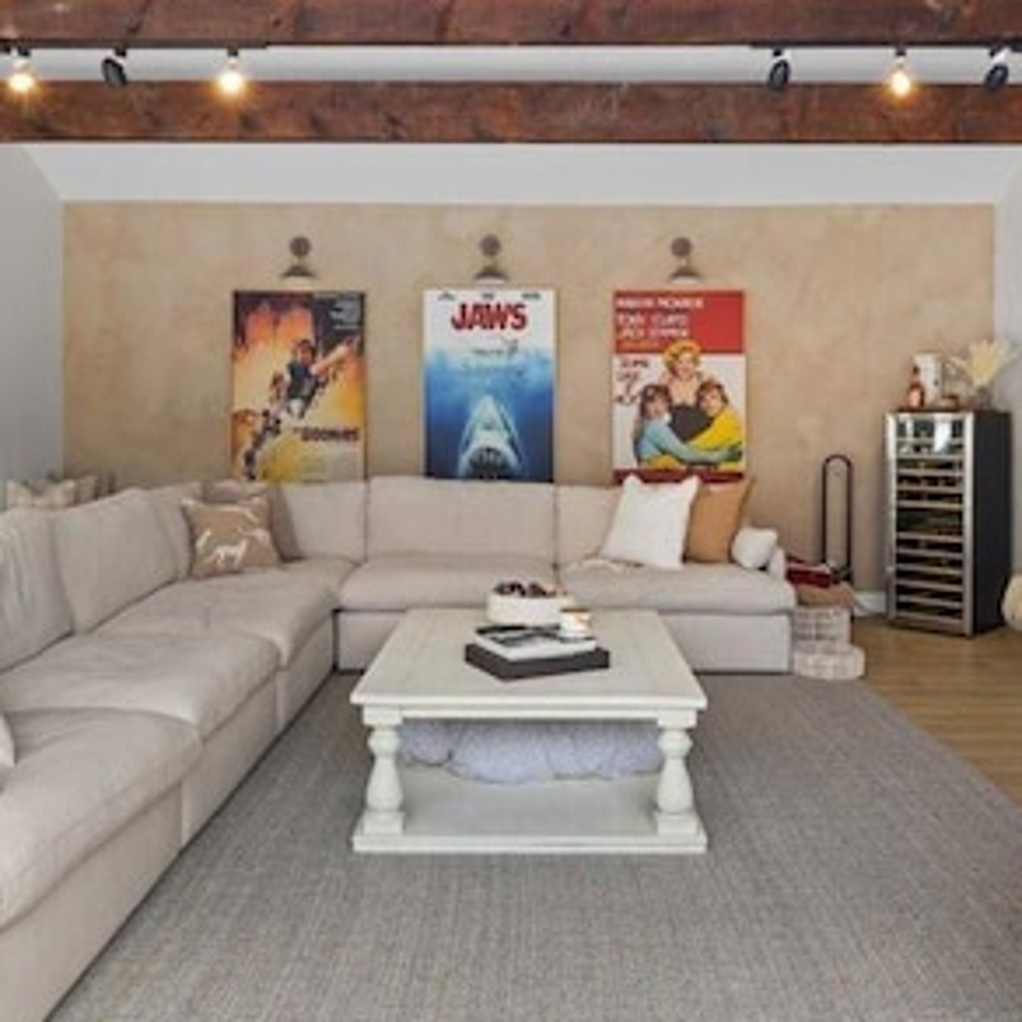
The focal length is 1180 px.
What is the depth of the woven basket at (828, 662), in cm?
542.2
